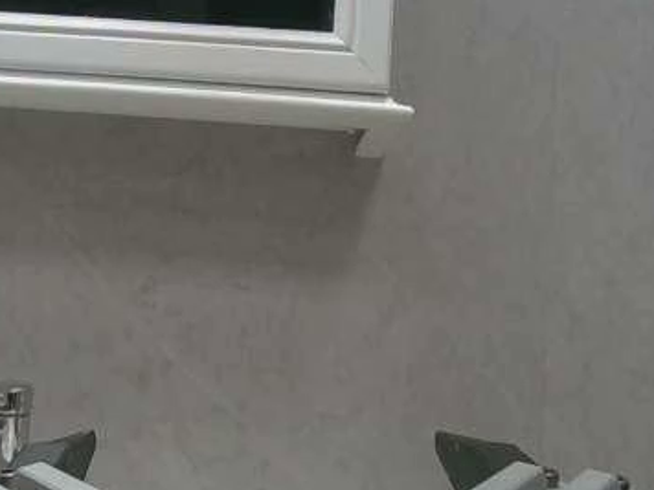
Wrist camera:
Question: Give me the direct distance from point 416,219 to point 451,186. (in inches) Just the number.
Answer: 1.9

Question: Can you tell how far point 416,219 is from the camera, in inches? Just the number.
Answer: 28.0

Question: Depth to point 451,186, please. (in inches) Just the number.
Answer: 28.3

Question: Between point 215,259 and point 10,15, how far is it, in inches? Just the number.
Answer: 11.2

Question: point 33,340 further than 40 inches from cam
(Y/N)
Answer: N

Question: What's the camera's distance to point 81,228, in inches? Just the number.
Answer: 26.5

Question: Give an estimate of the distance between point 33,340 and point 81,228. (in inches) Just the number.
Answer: 4.6

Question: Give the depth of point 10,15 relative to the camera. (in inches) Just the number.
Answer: 23.2

